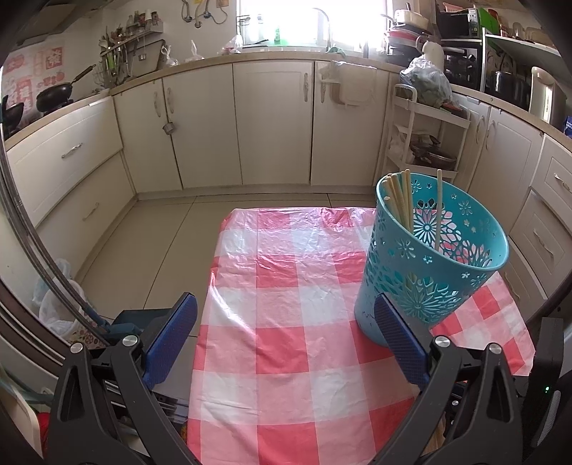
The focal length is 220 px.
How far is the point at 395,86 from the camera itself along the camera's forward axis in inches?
29.67

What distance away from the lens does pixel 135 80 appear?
72.8 cm

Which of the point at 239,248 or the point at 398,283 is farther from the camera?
the point at 239,248

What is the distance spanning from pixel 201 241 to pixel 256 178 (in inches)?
17.92

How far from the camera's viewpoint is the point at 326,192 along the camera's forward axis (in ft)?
4.04

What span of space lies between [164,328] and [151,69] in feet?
5.50

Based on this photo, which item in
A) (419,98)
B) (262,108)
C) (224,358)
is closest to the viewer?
(224,358)

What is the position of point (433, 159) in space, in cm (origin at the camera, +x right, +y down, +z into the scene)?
(67.7, -33.2, 79.2)

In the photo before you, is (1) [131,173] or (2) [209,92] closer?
(2) [209,92]

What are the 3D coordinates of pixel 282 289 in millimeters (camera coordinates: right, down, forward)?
(-2, 73, 276)

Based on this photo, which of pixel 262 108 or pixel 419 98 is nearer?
pixel 419 98

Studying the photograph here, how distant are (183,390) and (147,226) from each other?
0.89m

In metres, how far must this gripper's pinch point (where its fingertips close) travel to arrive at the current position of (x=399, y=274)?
0.09

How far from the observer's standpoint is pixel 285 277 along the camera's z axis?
0.955ft

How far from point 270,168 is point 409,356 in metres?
1.14

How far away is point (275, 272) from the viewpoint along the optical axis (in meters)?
0.30

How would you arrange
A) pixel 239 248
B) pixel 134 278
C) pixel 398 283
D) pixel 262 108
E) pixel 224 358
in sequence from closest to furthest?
1. pixel 398 283
2. pixel 224 358
3. pixel 239 248
4. pixel 134 278
5. pixel 262 108

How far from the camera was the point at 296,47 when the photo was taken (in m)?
1.11

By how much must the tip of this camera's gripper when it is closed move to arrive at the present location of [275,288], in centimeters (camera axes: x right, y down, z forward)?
(-1.1, 3.7, 14.7)

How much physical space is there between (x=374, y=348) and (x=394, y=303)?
0.527ft

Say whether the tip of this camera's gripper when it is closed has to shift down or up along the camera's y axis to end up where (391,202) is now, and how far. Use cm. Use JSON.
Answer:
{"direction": "up", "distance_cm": 5.9}

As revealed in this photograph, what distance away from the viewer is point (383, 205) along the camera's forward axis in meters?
0.15

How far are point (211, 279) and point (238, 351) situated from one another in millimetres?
108

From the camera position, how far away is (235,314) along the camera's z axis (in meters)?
0.24

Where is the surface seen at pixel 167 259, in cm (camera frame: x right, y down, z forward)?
(-52.6, 12.0, 88.7)

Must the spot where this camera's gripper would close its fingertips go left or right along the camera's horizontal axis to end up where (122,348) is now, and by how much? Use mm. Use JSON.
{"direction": "left", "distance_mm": 59}

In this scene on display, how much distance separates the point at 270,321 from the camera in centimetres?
24.1
